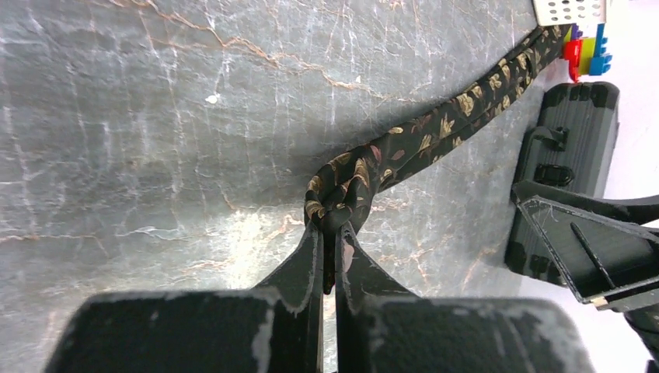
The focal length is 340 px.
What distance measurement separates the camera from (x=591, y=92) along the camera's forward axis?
0.530 metres

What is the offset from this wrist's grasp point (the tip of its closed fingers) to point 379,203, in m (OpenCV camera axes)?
(0.038, -0.005, 0.119)

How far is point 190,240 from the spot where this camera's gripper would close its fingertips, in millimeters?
68

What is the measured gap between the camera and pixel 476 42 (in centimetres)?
34.9

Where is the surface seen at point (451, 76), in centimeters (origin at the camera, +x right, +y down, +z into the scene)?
(11.3, -10.7, 32.2)

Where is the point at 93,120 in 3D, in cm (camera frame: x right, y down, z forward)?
(-9.0, -2.5, 12.4)

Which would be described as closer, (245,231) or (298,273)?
(298,273)

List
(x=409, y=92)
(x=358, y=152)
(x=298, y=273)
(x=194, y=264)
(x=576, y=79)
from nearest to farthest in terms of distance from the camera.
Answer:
1. (x=298, y=273)
2. (x=194, y=264)
3. (x=358, y=152)
4. (x=409, y=92)
5. (x=576, y=79)

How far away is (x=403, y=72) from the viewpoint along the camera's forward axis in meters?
0.263

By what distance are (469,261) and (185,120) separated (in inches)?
15.84

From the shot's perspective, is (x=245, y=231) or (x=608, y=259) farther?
(x=608, y=259)

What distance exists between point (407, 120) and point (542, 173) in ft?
1.222

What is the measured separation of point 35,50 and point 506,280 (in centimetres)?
66.9

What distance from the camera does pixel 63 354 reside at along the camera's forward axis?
1.21 inches

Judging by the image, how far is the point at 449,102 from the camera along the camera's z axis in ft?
1.018

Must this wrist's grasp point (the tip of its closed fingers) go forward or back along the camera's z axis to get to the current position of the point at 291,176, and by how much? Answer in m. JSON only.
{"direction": "forward", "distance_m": 0.048}

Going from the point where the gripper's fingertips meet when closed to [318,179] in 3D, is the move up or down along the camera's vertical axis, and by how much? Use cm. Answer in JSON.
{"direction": "up", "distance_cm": 2.3}

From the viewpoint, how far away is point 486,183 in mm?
440

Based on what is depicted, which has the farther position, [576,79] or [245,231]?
[576,79]

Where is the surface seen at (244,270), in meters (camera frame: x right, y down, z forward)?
(-0.049, 0.045, 0.184)

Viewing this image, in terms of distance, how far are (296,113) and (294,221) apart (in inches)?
2.54

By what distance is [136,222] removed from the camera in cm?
14.0

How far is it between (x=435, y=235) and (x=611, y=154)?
0.482 metres

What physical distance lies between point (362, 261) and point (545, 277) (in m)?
0.538

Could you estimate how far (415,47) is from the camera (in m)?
0.270

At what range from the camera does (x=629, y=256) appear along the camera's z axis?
229 mm

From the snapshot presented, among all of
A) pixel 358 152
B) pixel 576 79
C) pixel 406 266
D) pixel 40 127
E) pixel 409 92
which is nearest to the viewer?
pixel 40 127
